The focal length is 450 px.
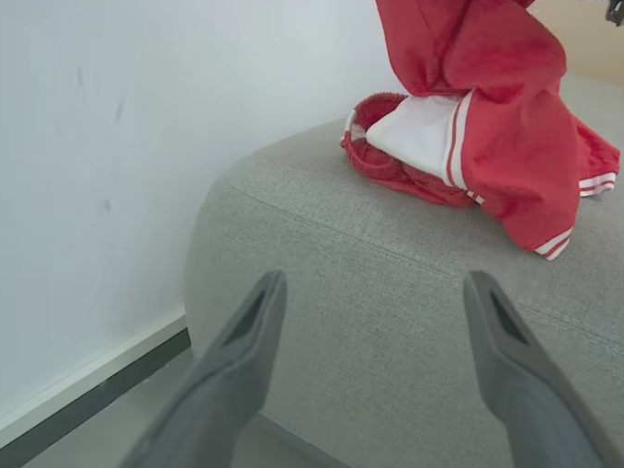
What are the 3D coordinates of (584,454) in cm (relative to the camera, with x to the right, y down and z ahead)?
(4.5, 3.7, 6.5)

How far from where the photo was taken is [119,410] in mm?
550

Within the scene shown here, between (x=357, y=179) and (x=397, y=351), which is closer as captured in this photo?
(x=397, y=351)

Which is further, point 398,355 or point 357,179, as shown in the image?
point 357,179

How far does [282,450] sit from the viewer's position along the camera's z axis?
509mm

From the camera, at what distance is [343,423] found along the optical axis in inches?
14.59

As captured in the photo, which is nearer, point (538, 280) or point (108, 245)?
point (538, 280)

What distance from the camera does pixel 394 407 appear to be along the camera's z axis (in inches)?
13.05

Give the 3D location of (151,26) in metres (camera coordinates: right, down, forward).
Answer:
(-0.154, -0.202, 0.467)

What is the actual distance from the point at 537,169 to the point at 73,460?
0.545 meters

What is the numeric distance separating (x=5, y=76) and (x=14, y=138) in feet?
0.159

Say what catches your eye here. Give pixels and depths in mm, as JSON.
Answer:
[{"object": "hanging garment", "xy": [490, 59], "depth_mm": 290}, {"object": "crumpled garment", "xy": [389, 151], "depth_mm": 345}]

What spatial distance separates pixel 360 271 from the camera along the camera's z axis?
335mm

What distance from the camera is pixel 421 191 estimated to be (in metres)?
0.355

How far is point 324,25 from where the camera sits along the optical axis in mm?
684

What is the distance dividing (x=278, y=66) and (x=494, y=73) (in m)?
0.399

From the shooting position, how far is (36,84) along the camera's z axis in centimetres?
40.0

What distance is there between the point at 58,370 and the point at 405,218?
16.10 inches
